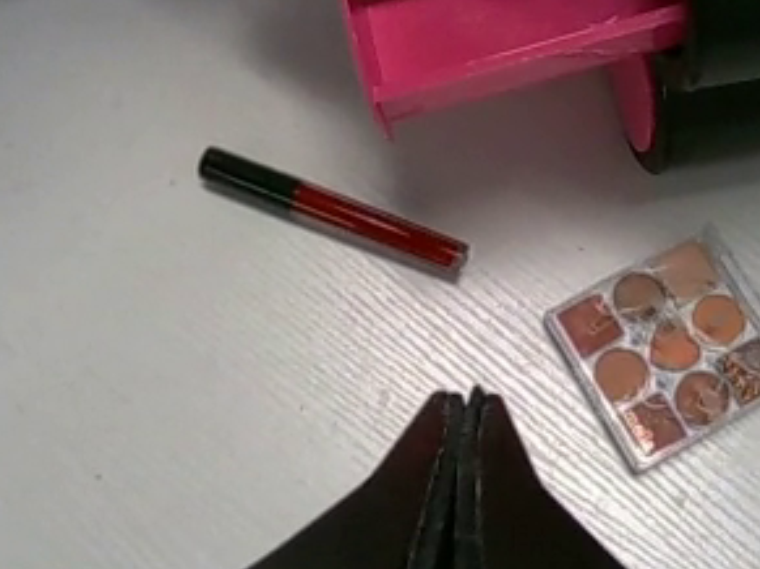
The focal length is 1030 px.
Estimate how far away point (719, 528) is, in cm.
34.8
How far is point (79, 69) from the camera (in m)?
0.398
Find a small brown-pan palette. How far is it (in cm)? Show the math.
Location: (675, 353)
Endpoints: (592, 395), (755, 302)
Apparent size = sqrt((755 - 592)**2 + (395 - 302)**2) = 188 px
Actual size ~ 7.0 cm
Distance = focal length * actual size / apparent size = 1030 * 7.0 / 188 = 38.4 cm
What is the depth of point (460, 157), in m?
0.389
